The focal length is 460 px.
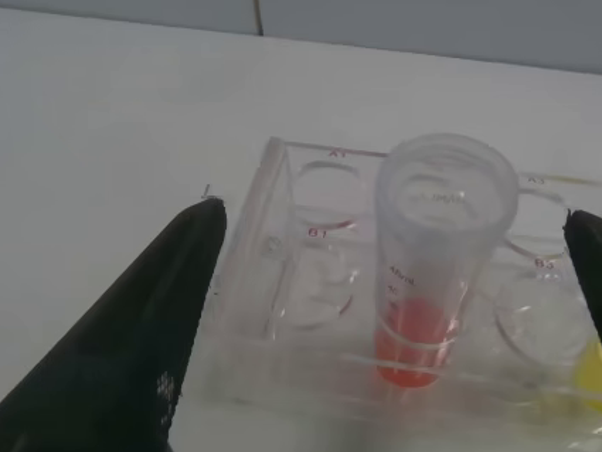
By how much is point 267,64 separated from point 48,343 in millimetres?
223

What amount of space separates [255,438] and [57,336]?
0.103 m

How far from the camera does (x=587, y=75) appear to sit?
0.306m

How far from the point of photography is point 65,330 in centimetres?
22.0

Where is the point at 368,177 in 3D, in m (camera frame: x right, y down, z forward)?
(0.040, -0.028, 0.263)

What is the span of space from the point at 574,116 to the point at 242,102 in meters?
0.217

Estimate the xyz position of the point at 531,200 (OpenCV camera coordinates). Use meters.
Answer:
(0.128, -0.014, 0.242)

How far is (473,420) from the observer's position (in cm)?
17.8

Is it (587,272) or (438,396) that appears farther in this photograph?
(438,396)

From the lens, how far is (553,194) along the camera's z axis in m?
0.244

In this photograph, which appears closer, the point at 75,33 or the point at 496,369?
the point at 496,369

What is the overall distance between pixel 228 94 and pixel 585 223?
0.844 ft

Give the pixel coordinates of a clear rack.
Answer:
(317, 264)

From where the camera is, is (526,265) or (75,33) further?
(75,33)

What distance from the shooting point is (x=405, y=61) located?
327mm

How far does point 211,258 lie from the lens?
4.45 inches

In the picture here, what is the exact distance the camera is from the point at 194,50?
0.350m

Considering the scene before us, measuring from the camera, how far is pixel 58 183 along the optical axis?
0.276m
